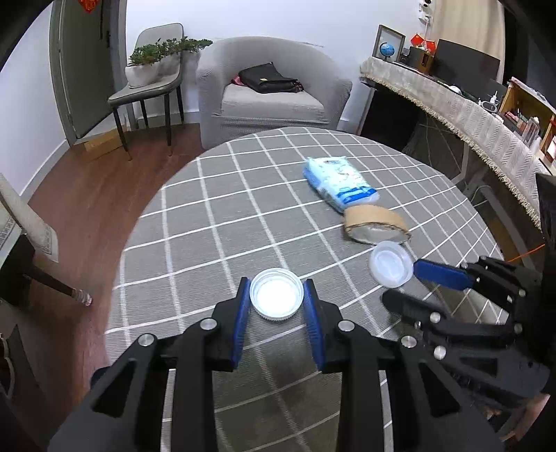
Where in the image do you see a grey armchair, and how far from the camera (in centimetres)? x=271, y=94, 90.3 centimetres
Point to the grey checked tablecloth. x=215, y=223
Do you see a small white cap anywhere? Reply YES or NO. YES
